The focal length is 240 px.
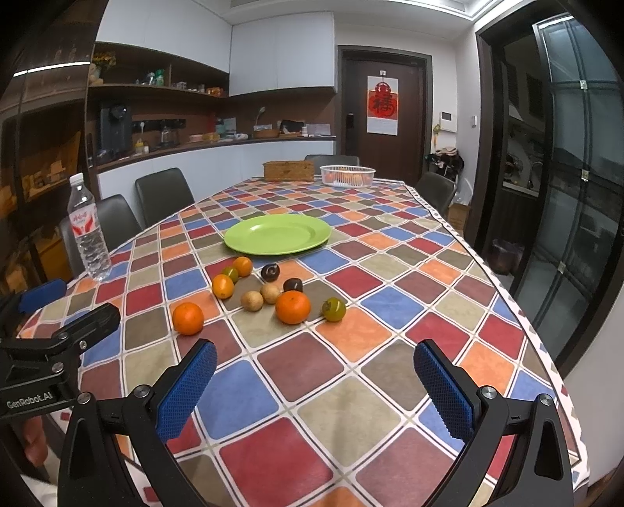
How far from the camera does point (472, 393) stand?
0.06 m

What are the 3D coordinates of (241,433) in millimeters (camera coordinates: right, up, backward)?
(-62, -136, -158)

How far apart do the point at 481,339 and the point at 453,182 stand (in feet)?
2.15

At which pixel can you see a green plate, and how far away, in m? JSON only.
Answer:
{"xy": [278, 234], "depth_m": 0.507}

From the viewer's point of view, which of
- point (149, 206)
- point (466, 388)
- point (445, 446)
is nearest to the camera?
point (466, 388)

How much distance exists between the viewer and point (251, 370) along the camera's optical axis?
0.715 feet

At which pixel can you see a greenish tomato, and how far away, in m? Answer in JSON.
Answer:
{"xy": [334, 309], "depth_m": 0.274}

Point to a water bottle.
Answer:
(88, 228)

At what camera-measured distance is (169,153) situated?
114.8 centimetres

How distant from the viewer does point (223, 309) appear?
0.987ft

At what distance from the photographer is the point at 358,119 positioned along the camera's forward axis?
2.17 m

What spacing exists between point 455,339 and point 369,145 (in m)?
2.52

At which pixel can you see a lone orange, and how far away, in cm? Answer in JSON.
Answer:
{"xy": [188, 318], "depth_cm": 24.3}

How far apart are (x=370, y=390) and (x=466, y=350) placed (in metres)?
0.13

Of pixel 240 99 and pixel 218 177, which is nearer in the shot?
pixel 218 177

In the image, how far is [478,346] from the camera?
0.23 meters

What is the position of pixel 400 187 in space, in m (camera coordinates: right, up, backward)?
(0.411, 0.398, -1.079)

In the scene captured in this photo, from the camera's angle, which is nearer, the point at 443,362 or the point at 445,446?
the point at 443,362

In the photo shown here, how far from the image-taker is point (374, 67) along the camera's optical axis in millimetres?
1841

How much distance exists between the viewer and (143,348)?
0.738 ft

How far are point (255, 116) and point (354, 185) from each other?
1823mm
